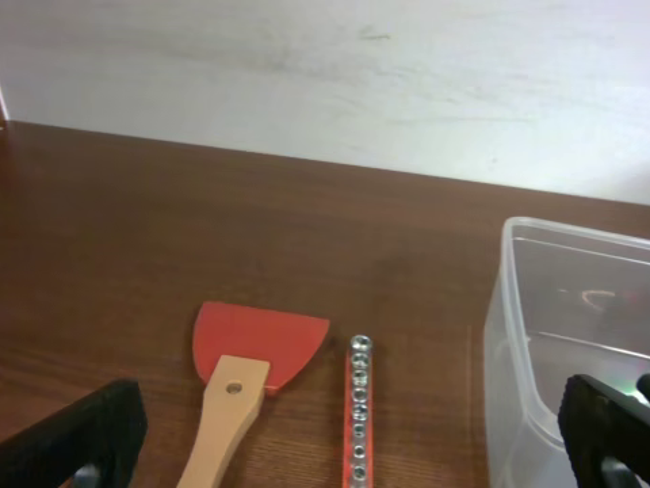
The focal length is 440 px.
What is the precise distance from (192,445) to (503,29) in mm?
529

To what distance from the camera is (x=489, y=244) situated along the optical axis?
47.4 centimetres

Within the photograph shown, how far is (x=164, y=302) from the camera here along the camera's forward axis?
36.3 centimetres

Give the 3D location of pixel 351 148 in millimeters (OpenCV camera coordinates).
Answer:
(38, -133, 612)

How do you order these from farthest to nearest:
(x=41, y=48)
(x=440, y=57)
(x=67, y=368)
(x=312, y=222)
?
(x=41, y=48) → (x=440, y=57) → (x=312, y=222) → (x=67, y=368)

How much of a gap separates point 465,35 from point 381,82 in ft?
0.373

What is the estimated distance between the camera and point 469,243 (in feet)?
1.553

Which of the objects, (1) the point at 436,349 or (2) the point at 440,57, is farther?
(2) the point at 440,57

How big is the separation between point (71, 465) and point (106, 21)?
63.9 cm

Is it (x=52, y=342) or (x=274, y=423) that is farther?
(x=52, y=342)

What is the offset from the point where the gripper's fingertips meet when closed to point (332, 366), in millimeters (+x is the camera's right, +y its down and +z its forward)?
(0, 54, 222)

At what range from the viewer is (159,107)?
62.5 centimetres

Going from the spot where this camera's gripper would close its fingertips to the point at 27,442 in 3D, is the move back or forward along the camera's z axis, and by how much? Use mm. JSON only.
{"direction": "back", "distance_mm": 27}

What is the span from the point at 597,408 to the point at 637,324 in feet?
1.056

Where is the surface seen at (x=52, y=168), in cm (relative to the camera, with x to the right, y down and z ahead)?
(-32.7, -9.0, 54.9)

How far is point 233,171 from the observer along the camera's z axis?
57.7cm

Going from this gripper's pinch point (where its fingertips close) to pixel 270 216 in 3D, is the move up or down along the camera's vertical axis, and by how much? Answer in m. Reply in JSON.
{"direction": "up", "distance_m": 0.064}

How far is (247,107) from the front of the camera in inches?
23.83

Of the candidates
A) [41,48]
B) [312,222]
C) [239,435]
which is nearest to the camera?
[239,435]

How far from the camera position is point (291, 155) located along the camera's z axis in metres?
0.631

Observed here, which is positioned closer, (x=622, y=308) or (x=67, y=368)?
(x=67, y=368)

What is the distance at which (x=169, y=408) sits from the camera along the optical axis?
281 millimetres

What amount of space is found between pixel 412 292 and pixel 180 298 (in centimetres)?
19.9

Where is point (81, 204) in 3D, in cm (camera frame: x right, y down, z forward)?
(-25.7, -4.2, 48.4)

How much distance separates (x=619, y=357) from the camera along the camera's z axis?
13.31 inches

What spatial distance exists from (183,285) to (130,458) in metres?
0.301

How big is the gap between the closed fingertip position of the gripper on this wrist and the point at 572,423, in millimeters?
47
